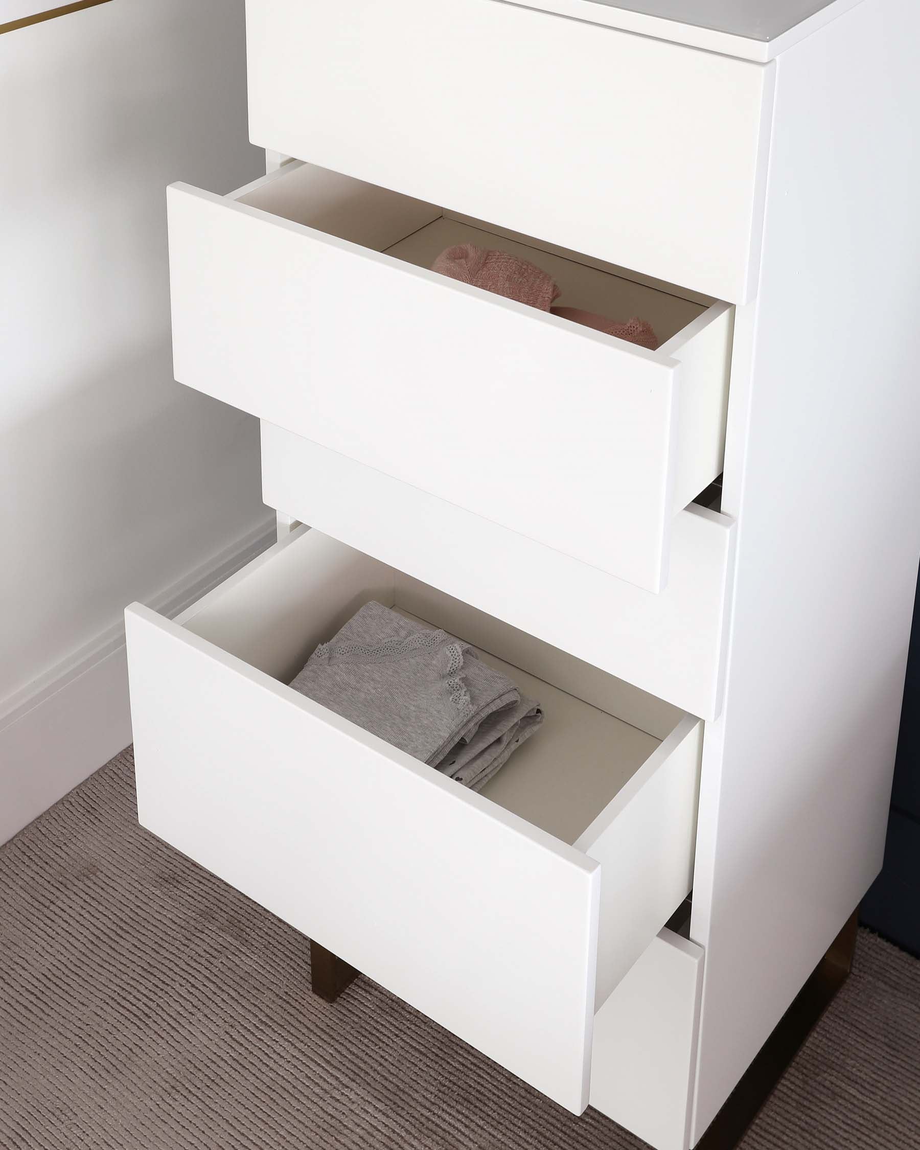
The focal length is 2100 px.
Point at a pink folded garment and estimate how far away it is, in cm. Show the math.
Location: (498, 274)
Endpoints: (439, 255), (558, 295)
Size in the image = sqrt((558 - 439)^2 + (295 - 255)^2) = 126 px
True size: about 11.1 cm
Distance = focal length * true size / size in the image = 2100 * 11.1 / 126 = 185.0 cm
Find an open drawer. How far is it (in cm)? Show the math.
Location: (406, 827)
Endpoints: (125, 615), (645, 946)
Size in the image = sqrt((645 - 125)^2 + (946 - 615)^2) = 616 px
True size: about 53.6 cm
Distance = focal length * true size / size in the image = 2100 * 53.6 / 616 = 182.7 cm
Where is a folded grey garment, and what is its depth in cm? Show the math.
Location: (420, 693)
Endpoints: (321, 645), (519, 742)
Size in the image = sqrt((519 - 321)^2 + (742 - 645)^2) = 220 px
True size: about 21.4 cm
Distance = focal length * true size / size in the image = 2100 * 21.4 / 220 = 204.3 cm
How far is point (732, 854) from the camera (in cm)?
184.6
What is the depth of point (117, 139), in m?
2.28
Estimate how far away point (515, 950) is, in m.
1.73
